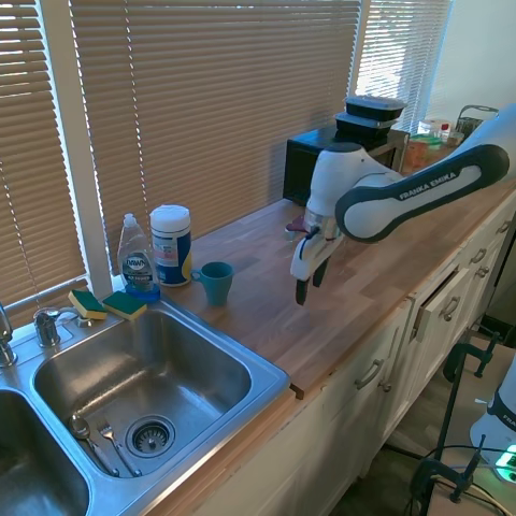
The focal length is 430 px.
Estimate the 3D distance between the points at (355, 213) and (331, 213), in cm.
11.9
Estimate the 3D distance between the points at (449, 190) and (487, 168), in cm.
5.5
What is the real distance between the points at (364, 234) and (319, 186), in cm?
14.5
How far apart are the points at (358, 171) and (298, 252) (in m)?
0.19
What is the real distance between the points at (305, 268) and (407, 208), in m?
0.23
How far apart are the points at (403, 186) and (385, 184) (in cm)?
6.9
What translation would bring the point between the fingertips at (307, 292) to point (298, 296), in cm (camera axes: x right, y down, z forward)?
-3.2, 0.4, -4.4
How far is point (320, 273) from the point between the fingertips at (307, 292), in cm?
5.4
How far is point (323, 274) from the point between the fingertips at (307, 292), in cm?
5.5
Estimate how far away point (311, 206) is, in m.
0.86
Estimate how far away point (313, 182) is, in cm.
84.0
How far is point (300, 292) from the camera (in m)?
0.95
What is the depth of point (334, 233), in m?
0.86
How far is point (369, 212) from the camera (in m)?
0.71
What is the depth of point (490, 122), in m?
0.65
